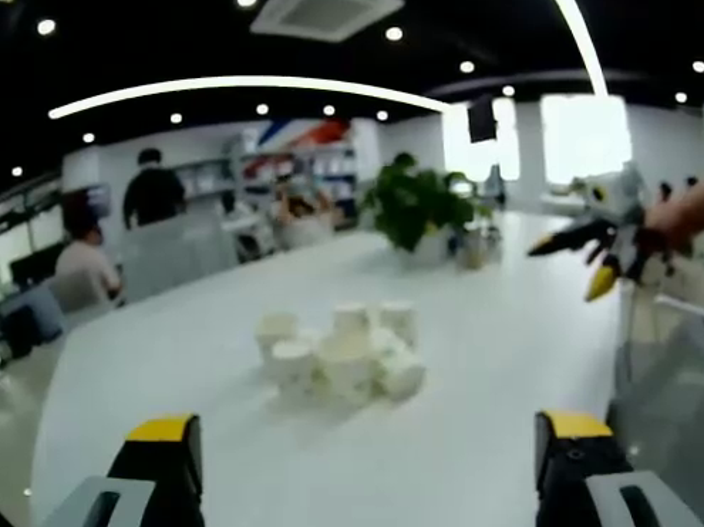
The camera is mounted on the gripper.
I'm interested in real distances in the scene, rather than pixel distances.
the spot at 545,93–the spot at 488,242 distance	5.257 m
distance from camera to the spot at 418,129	5.633 m
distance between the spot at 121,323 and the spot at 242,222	2.224 m
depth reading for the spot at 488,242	0.824 m
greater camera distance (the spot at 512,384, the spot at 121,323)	the spot at 121,323
